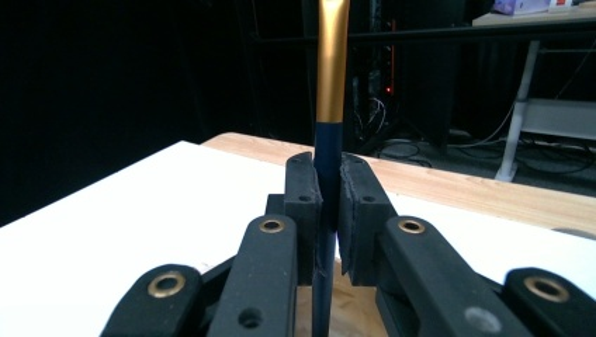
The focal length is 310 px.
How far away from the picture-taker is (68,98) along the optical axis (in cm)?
91.7

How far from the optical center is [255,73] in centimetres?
138.7

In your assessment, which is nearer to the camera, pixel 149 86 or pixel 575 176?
pixel 149 86

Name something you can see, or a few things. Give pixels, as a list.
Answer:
- gold ferrule [331,56]

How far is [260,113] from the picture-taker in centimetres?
145.8

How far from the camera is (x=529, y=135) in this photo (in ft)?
5.512

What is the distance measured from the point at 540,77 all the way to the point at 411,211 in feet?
4.458

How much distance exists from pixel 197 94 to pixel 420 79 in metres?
1.144

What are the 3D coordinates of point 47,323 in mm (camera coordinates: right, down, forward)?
(-197, 122, 239)

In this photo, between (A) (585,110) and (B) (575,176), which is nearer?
(A) (585,110)

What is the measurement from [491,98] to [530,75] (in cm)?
30.6

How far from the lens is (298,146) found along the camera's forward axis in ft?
1.661

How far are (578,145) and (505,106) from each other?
1.617ft

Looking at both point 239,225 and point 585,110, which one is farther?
point 585,110

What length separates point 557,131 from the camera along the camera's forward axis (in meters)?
1.239

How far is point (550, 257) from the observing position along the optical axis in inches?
8.73

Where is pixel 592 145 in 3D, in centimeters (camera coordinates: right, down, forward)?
(148.2, -11.7, 152.7)

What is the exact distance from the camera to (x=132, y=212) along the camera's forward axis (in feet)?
1.200
